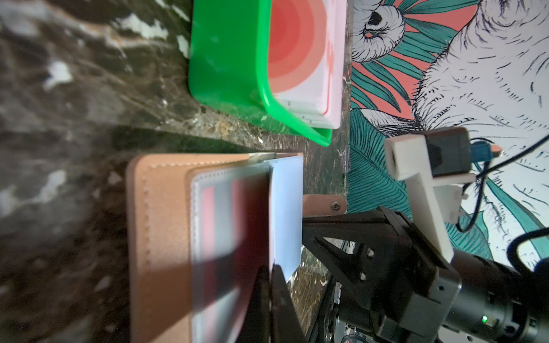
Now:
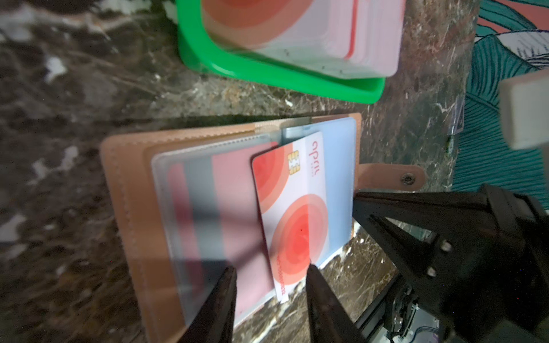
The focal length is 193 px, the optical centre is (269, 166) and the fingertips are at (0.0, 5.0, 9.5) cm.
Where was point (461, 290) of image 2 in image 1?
[382, 284]
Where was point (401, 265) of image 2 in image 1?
[339, 275]
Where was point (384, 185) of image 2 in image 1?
[319, 212]
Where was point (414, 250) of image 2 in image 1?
[346, 262]
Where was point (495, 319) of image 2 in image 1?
[408, 296]
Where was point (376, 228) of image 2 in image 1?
[319, 248]
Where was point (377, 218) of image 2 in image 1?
[319, 240]
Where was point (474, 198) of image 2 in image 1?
[377, 214]
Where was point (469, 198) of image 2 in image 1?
[375, 214]
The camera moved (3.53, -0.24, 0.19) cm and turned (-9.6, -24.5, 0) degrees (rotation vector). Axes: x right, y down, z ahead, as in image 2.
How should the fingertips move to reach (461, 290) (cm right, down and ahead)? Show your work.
Match in image 1: (382, 284)
Lens distortion: small
With the camera's turn undone = (382, 284) rotated by (9.6, 24.5, 0) degrees = (517, 284)
Parallax in x = 517 - 461 = 56 px
Pixels from centre = 517 - 269 = 248 px
Depth = (focal length * move right - pixels from centre * move ahead) / parallax = (193 * 3.53 - 248 * 0.19) / 56 = (681.29 - 47.12) / 56 = 634.17 / 56 = 11.3 cm
Right of the camera: about 11.3 cm
Down from the camera: about 6.8 cm
Offset = (right, down, depth) - fingertips = (11.3, 6.8, 11.3) - (0.0, 5.0, 9.5) = (11.3, 1.8, 1.8) cm
Between the fingers? no
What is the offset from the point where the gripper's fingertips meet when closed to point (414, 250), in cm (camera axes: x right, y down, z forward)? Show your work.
Match in image 1: (346, 262)
Lens distortion: small
With the camera's turn undone = (346, 262) rotated by (9.6, 24.5, 0) degrees = (458, 247)
Parallax in x = 458 - 414 = 44 px
Pixels from centre = 458 - 269 = 189 px
Depth = (focal length * move right - pixels from centre * move ahead) / parallax = (193 * 3.53 - 189 * 0.19) / 44 = (681.29 - 35.91) / 44 = 645.38 / 44 = 14.7 cm
Right of the camera: about 11.1 cm
Down from the camera: about 6.0 cm
Offset = (right, down, depth) - fingertips = (11.1, 6.0, 14.7) - (0.0, 5.0, 9.5) = (11.1, 1.0, 5.2) cm
Between the fingers? no
